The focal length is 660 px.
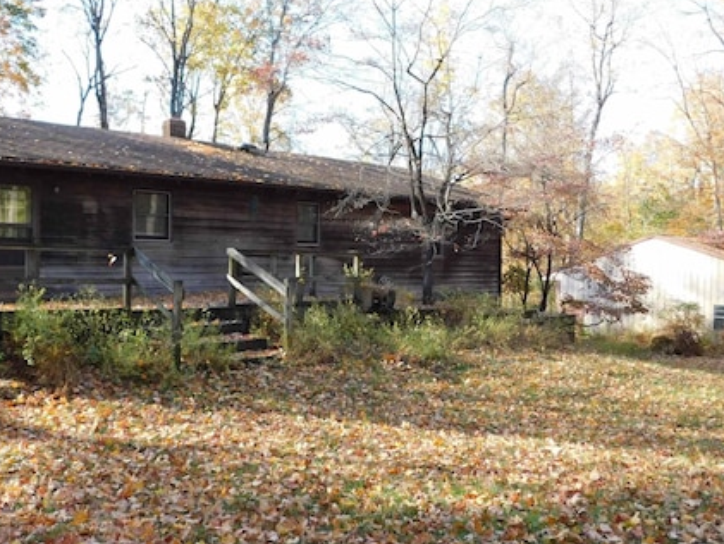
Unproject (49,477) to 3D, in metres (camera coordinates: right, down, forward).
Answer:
(-2.97, 1.95, 6.02)

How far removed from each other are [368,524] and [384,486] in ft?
2.81

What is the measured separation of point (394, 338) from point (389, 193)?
246 inches

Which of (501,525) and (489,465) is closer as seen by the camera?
(501,525)

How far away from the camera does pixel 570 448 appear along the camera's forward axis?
311 inches

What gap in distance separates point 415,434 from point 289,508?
9.03ft

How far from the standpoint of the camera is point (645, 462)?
739 centimetres

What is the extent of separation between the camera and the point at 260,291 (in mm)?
14837

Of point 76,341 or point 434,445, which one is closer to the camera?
point 434,445

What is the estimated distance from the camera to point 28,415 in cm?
772

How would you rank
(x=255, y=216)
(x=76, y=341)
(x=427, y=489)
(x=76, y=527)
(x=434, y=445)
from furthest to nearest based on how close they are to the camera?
(x=255, y=216)
(x=76, y=341)
(x=434, y=445)
(x=427, y=489)
(x=76, y=527)

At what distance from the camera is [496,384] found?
1115 cm

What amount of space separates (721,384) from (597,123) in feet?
46.2

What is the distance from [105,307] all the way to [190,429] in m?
3.31

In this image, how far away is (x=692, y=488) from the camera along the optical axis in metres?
6.39

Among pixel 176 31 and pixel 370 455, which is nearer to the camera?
pixel 370 455

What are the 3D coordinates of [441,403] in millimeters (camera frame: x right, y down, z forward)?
(1151, 1942, 9800)

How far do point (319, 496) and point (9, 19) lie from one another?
2817 centimetres

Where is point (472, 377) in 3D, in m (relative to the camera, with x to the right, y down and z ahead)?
(1.87, 1.82, 11.47)

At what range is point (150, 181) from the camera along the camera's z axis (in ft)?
49.3

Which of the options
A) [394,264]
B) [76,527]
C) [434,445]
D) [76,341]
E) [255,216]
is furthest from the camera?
[394,264]

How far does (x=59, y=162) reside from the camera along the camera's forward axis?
42.5ft

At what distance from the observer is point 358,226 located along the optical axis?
19044 millimetres
